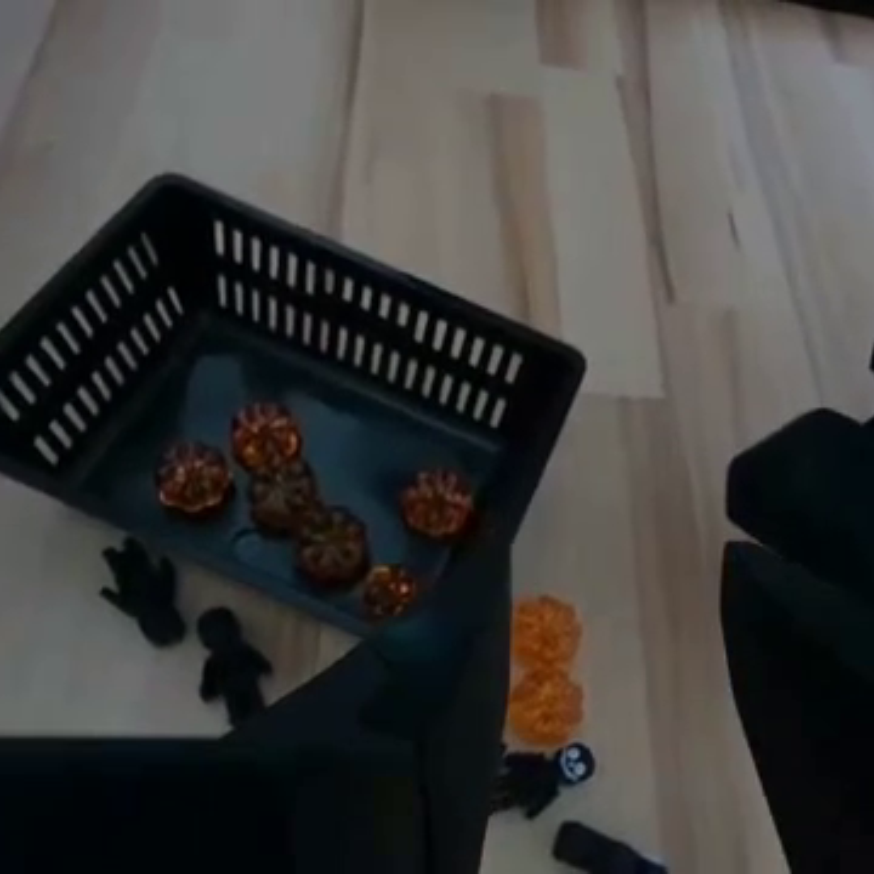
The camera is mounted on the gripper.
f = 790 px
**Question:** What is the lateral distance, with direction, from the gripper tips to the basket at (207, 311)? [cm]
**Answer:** Looks like 13.2 centimeters to the left.

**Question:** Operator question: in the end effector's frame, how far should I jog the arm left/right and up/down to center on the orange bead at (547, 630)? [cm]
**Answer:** It's 0.8 centimeters to the left and 9.5 centimeters down.

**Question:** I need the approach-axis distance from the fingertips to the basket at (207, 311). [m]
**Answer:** Around 0.190 meters to go.

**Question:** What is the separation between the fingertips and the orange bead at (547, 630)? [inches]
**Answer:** 6.3 inches.

